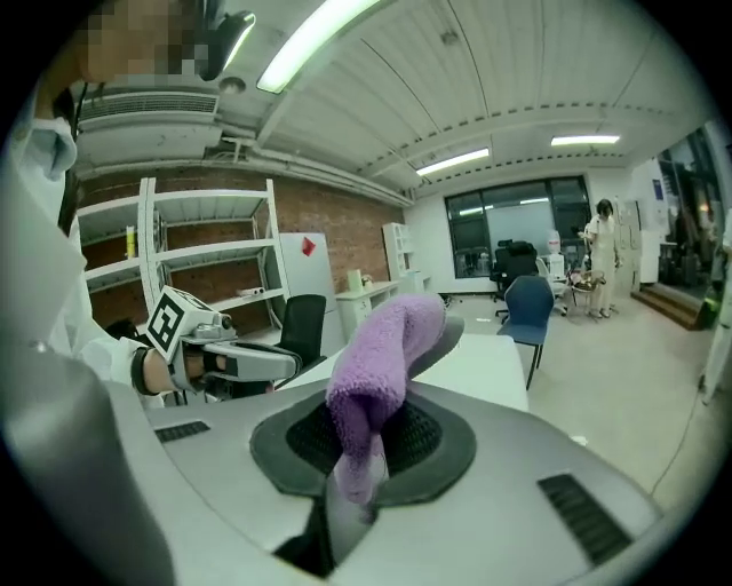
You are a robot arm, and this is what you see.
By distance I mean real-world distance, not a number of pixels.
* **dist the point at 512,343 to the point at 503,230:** 441 cm
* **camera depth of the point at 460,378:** 42 cm
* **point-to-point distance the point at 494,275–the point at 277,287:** 396 cm
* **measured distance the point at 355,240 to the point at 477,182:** 333 cm
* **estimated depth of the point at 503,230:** 347 cm
